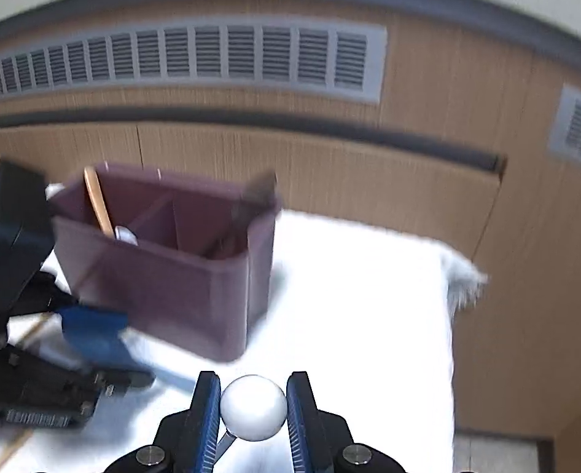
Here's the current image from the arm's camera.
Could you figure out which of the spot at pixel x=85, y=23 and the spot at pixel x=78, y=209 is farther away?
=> The spot at pixel x=85, y=23.
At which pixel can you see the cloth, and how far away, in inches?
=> x=354, y=309, 13 in
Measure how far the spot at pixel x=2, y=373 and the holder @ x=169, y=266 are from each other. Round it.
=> 5 in.
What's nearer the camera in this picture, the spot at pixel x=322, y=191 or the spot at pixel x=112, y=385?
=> The spot at pixel x=112, y=385.
